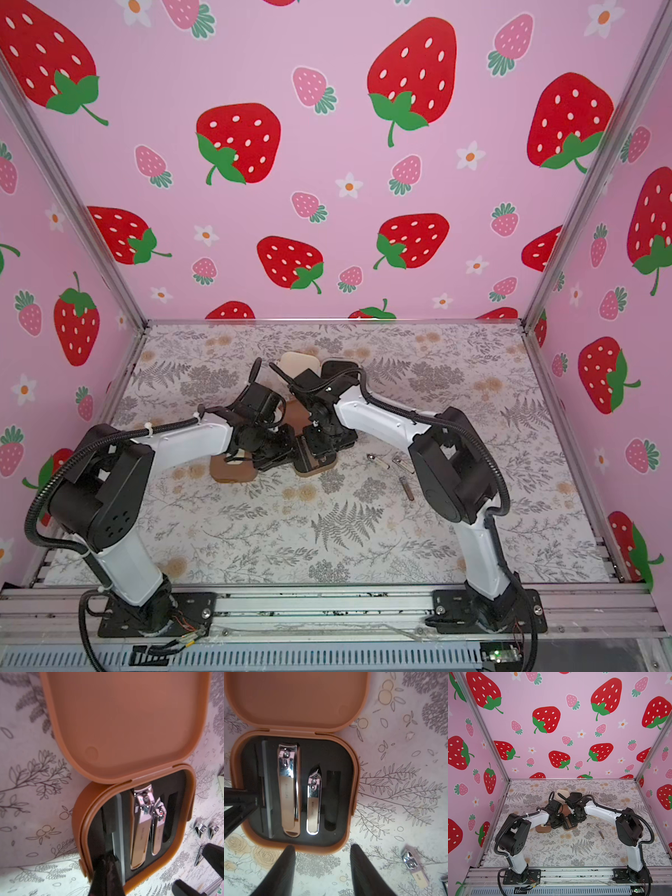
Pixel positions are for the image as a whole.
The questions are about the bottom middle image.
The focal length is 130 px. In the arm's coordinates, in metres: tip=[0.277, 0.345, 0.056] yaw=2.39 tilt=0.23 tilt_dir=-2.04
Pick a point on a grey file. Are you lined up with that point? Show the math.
Grey file: pixel (267, 788)
Going straight down, the gripper lands at: (325, 827)
Error right in the image ≈ -0.053 m
Error up in the image ≈ 0.039 m
Image right, in the arm's axes = (cos(yaw), sin(yaw)) = (cos(2.39), sin(2.39)) = (-0.731, 0.683)
Image up, in the arm's axes = (-sin(yaw), cos(yaw)) = (-0.683, -0.731)
Move = error right × image right + error up × image up = -0.053 × (-0.731, 0.683) + 0.039 × (-0.683, -0.731) = (0.012, -0.065) m
Goal = tip + move = (0.277, 0.345) + (0.012, -0.065) = (0.289, 0.280) m
Distance to move = √(0.012² + (-0.065)²) = 0.066 m
Lined up (within 0.02 m)? 0.066 ≥ 0.02, so no
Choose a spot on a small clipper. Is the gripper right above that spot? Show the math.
Small clipper: pixel (313, 803)
Going straight down, the gripper lands at: (325, 827)
Error right in the image ≈ -0.010 m
Error up in the image ≈ 0.026 m
Image right, in the arm's axes = (cos(yaw), sin(yaw)) = (cos(2.39), sin(2.39)) = (-0.731, 0.683)
Image up, in the arm's axes = (-sin(yaw), cos(yaw)) = (-0.683, -0.731)
Move = error right × image right + error up × image up = -0.010 × (-0.731, 0.683) + 0.026 × (-0.683, -0.731) = (-0.010, -0.026) m
Goal = tip + move = (0.277, 0.345) + (-0.010, -0.026) = (0.267, 0.319) m
Distance to move = √((-0.010)² + (-0.026)²) = 0.028 m
Lined up (within 0.02 m)? 0.028 ≥ 0.02, so no
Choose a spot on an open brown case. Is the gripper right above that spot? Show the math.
Open brown case: pixel (296, 701)
Going straight down, the gripper lands at: (325, 827)
Error right in the image ≈ -0.023 m
Error up in the image ≈ 0.106 m
Image right, in the arm's axes = (cos(yaw), sin(yaw)) = (cos(2.39), sin(2.39)) = (-0.731, 0.683)
Image up, in the arm's axes = (-sin(yaw), cos(yaw)) = (-0.683, -0.731)
Move = error right × image right + error up × image up = -0.023 × (-0.731, 0.683) + 0.106 × (-0.683, -0.731) = (-0.056, -0.093) m
Goal = tip + move = (0.277, 0.345) + (-0.056, -0.093) = (0.221, 0.252) m
Distance to move = √((-0.056)² + (-0.093)²) = 0.109 m
Lined up (within 0.02 m)? 0.109 ≥ 0.02, so no
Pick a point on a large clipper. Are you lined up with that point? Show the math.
Large clipper: pixel (289, 788)
Going straight down, the gripper lands at: (325, 827)
Error right in the image ≈ -0.032 m
Error up in the image ≈ 0.040 m
Image right, in the arm's axes = (cos(yaw), sin(yaw)) = (cos(2.39), sin(2.39)) = (-0.731, 0.683)
Image up, in the arm's axes = (-sin(yaw), cos(yaw)) = (-0.683, -0.731)
Move = error right × image right + error up × image up = -0.032 × (-0.731, 0.683) + 0.040 × (-0.683, -0.731) = (-0.004, -0.051) m
Goal = tip + move = (0.277, 0.345) + (-0.004, -0.051) = (0.273, 0.294) m
Distance to move = √((-0.004)² + (-0.051)²) = 0.051 m
Lined up (within 0.02 m)? 0.051 ≥ 0.02, so no
